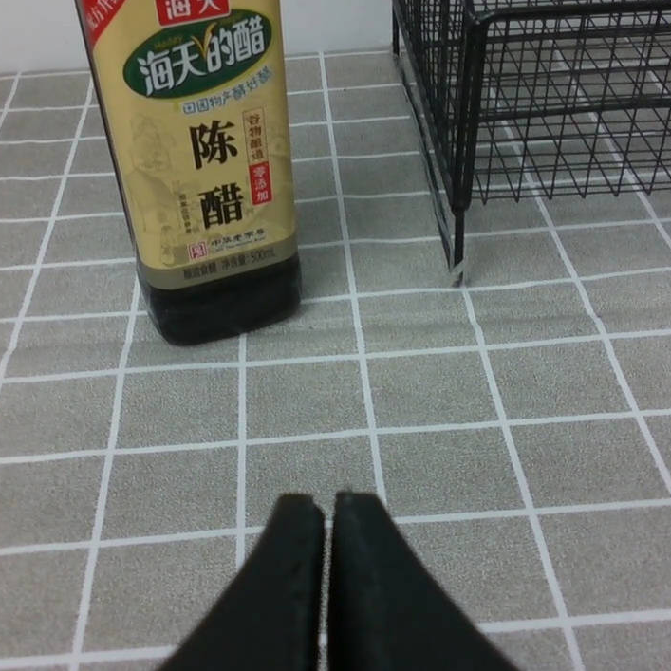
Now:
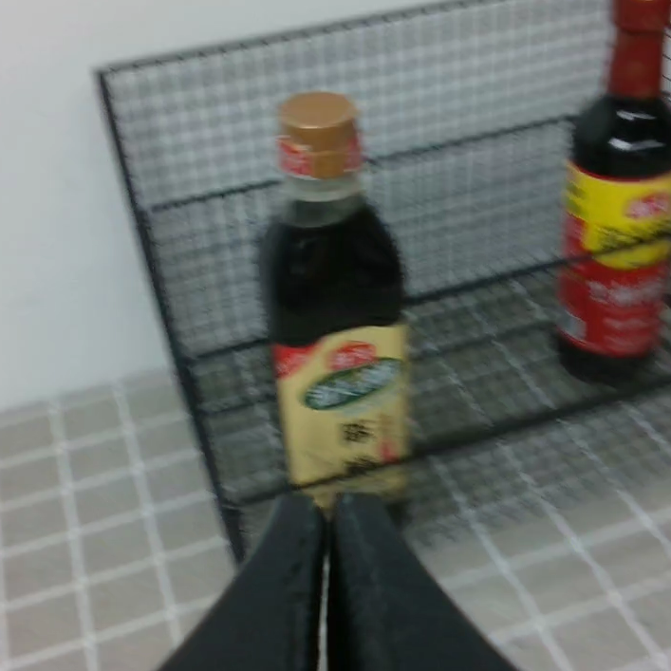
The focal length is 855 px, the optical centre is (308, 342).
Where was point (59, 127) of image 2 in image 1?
out of view
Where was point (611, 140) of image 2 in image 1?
out of view
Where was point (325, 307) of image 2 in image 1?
out of view
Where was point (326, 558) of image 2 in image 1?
on the gripper
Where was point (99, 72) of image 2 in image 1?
out of view
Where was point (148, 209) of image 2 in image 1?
out of view
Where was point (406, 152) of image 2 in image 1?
out of view
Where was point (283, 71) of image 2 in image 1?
out of view
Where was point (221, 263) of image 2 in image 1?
out of view
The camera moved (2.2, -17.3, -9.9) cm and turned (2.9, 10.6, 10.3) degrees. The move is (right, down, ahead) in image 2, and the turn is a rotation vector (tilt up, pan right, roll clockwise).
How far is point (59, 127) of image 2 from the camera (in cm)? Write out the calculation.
Match in image 1: out of view, so can't triangulate
Depth by eye ≈ 51.3 cm
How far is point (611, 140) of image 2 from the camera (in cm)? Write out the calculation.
Match in image 1: out of view, so can't triangulate
Depth by eye ≈ 44.7 cm
